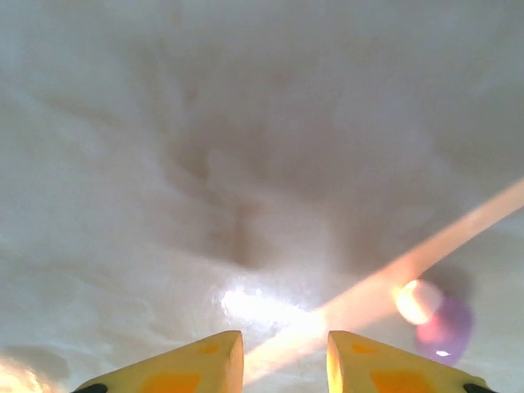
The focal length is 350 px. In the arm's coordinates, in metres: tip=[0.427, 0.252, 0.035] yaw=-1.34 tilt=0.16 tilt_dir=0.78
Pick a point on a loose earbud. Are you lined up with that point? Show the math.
Loose earbud: at (444, 330)
Spot straight below the gripper: (290, 303)
Gap right in the image ~ 0.046 m
Gap up in the image ~ -0.001 m
Image right, in the arm's axes = (cos(yaw), sin(yaw)) = (cos(-1.34), sin(-1.34)) = (0.229, -0.973)
Image up, in the arm's axes = (-sin(yaw), cos(yaw)) = (0.973, 0.229)
Move = gap right * image right + gap up * image up = 0.046 * (0.229, -0.973) + (-0.001) * (0.973, 0.229) = (0.010, -0.045) m
New position = tip + move = (0.427, 0.252) + (0.010, -0.045) = (0.437, 0.207) m
Distance to move = sqrt(0.010**2 + (-0.045)**2) = 0.046 m
Lined up (within 0.02 m)? 0.046 >= 0.02, so no
